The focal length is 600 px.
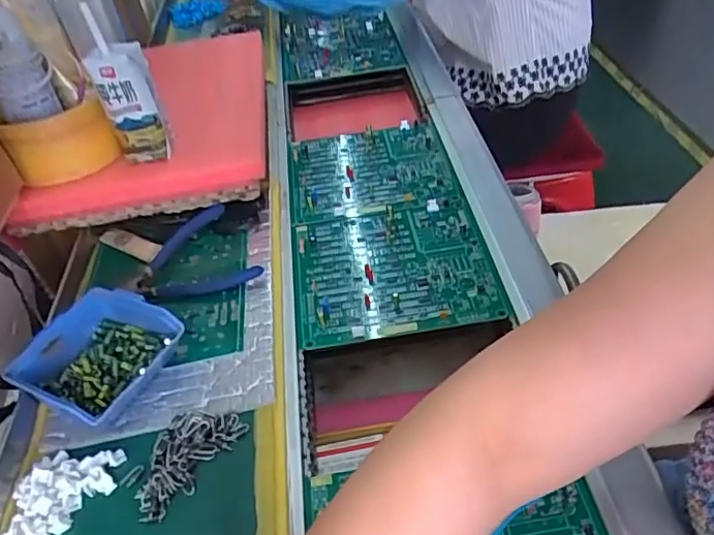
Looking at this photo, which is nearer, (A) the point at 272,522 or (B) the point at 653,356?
(B) the point at 653,356

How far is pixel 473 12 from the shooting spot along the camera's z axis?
40.30 inches

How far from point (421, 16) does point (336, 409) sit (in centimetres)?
76.4

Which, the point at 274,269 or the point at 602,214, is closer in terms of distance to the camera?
the point at 274,269

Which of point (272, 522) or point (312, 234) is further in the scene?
point (312, 234)

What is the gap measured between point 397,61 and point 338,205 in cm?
35.8

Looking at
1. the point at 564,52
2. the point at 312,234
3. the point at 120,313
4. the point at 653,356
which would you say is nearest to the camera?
the point at 653,356

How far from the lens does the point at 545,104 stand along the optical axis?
1066 millimetres

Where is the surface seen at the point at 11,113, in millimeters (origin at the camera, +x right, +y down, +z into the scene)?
(-340, -150, 631)

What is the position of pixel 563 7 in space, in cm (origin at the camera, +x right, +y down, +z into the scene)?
(35.1, -43.4, 103.2)

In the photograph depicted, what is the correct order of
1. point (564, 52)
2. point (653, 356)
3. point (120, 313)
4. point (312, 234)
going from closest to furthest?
point (653, 356) → point (120, 313) → point (312, 234) → point (564, 52)

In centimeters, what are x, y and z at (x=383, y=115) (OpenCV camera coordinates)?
(4.7, -24.8, 101.2)

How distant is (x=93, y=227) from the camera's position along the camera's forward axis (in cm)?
64.5

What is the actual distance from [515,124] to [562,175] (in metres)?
0.191

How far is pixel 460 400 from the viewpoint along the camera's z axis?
309mm

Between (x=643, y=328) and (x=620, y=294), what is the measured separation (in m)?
0.021

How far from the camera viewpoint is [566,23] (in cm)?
103.5

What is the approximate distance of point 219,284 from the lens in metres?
0.558

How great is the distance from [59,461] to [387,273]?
0.314 meters

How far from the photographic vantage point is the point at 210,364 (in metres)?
0.488

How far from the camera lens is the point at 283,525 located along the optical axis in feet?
1.247

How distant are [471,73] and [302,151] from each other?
1.565 feet

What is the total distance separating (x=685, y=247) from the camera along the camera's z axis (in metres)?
0.275
